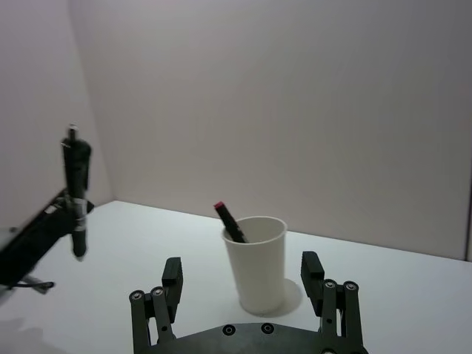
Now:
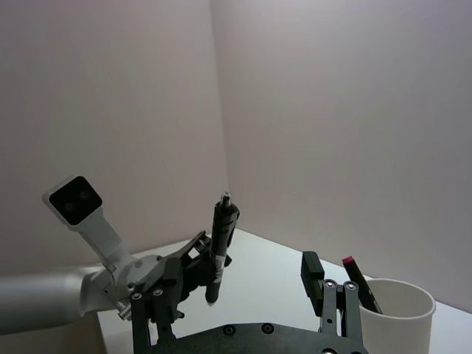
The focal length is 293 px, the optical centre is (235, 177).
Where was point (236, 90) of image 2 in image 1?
[96, 49]
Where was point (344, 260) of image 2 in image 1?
[215, 206]
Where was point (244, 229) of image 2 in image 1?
[122, 200]
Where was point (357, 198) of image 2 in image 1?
[227, 154]
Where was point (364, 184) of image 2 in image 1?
[232, 140]
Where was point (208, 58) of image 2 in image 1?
[54, 7]
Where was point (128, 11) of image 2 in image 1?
out of view
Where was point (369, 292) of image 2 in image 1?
[238, 229]
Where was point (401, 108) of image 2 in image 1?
[256, 68]
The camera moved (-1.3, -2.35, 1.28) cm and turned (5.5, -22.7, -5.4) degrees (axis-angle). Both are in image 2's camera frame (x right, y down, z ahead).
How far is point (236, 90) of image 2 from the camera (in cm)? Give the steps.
Match in image 1: (96, 49)
Lens distortion: small
Corrected for the turn = (96, 49) rotated by (-5.5, 22.7, 5.4) degrees = (233, 85)
Parallax in y = 85 − 90 = -5 px, too small to triangulate
Depth by eye ≈ 86.4 cm
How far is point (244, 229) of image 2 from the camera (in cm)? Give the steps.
Match in image 1: (122, 200)
Lens distortion: small
Corrected for the turn = (122, 200) rotated by (-5.5, 22.7, 5.4) degrees = (240, 221)
Parallax in y = 221 − 229 = -8 px, too small to triangulate
Depth by eye ≈ 97.6 cm
